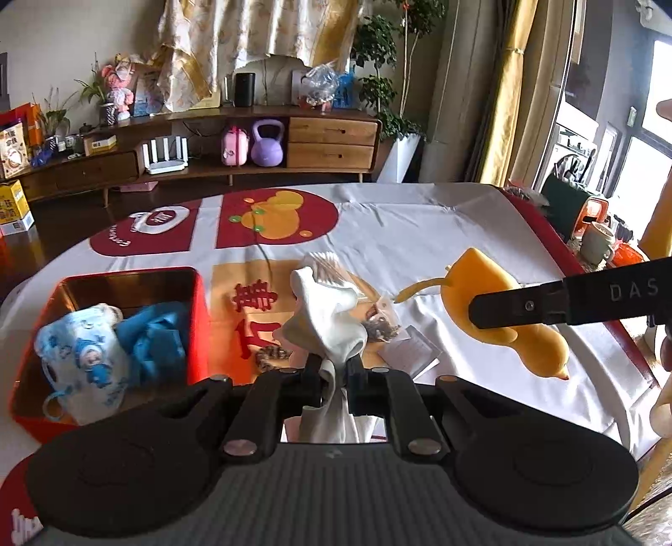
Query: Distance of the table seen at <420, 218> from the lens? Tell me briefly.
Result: It's roughly 1.9 feet from the lens.
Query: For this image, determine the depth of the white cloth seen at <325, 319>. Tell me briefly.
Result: I'd say 0.5 feet.
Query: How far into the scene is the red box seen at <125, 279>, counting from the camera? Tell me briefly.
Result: It's roughly 0.9 feet from the lens.
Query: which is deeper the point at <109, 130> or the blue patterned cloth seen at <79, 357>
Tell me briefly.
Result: My answer is the point at <109, 130>.
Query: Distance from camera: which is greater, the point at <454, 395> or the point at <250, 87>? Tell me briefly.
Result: That would be the point at <250, 87>.
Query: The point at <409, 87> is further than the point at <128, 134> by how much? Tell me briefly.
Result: The point at <409, 87> sits 1.0 feet further back.
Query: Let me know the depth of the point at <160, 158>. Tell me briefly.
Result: It's about 5.1 feet away.
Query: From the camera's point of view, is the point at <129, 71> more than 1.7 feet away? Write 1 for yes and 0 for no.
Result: 1
